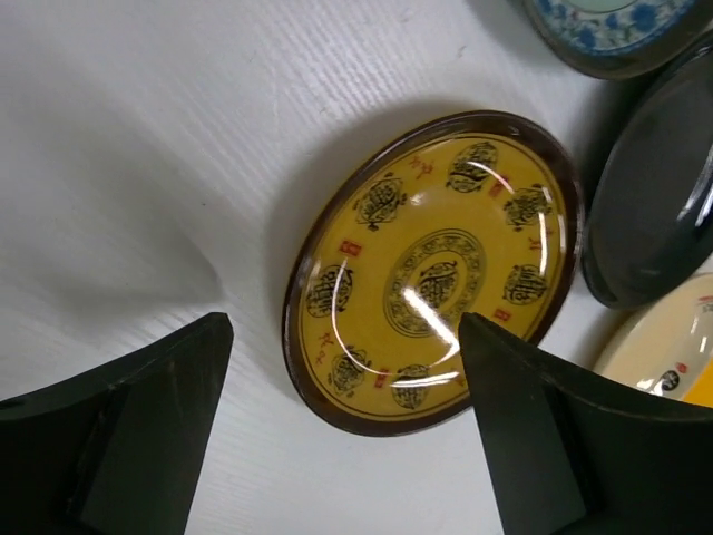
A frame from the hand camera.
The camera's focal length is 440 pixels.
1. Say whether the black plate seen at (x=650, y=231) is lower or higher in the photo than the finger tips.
Higher
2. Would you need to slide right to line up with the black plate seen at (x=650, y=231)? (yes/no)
Yes
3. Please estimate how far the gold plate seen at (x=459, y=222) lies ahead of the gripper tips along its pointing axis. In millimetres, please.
54mm
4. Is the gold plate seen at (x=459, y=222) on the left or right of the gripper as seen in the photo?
Right
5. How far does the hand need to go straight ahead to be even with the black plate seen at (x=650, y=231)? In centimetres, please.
9.8cm
